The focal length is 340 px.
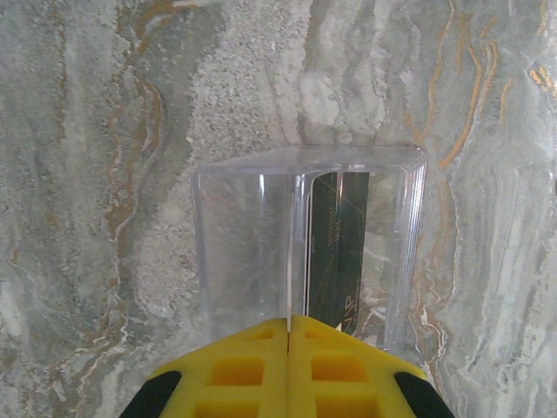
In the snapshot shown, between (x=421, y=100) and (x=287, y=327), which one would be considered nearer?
(x=287, y=327)

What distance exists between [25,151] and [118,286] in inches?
3.47

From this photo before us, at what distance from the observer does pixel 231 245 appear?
178 mm

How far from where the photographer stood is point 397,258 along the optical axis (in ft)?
0.55

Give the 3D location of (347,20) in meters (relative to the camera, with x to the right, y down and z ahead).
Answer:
(0.027, -0.079, 0.142)

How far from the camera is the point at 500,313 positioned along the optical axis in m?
0.17

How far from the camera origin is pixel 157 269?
18.9cm

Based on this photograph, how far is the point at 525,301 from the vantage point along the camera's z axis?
0.536 feet

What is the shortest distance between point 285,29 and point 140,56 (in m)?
0.07

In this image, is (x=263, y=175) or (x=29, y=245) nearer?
(x=263, y=175)

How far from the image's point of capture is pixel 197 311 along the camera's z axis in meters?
0.19

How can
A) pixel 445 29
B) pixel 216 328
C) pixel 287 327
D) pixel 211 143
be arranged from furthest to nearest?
1. pixel 216 328
2. pixel 211 143
3. pixel 445 29
4. pixel 287 327

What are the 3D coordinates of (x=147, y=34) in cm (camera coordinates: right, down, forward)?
(-6.2, -8.0, 15.5)

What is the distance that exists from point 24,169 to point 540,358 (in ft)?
0.94

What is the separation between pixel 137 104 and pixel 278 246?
0.321ft

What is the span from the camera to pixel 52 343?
0.708ft

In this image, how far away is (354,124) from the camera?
0.15m
